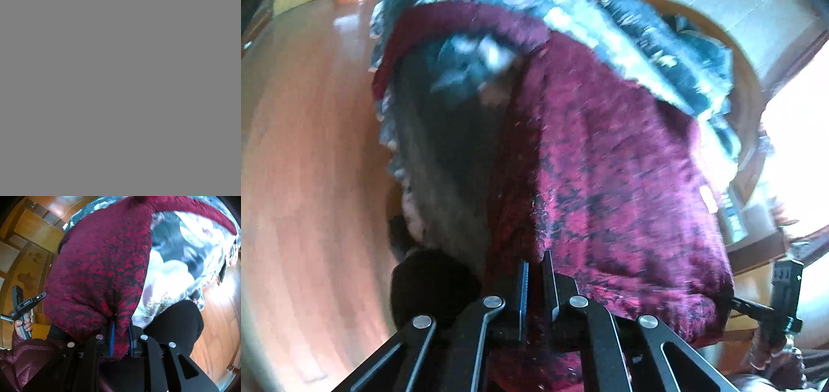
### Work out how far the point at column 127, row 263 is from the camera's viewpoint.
about 122 mm

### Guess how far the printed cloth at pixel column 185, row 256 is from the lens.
about 148 mm

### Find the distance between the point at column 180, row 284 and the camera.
about 168 mm

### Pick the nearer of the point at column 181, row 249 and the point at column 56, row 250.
the point at column 181, row 249

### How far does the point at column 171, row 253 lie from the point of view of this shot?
about 157 mm

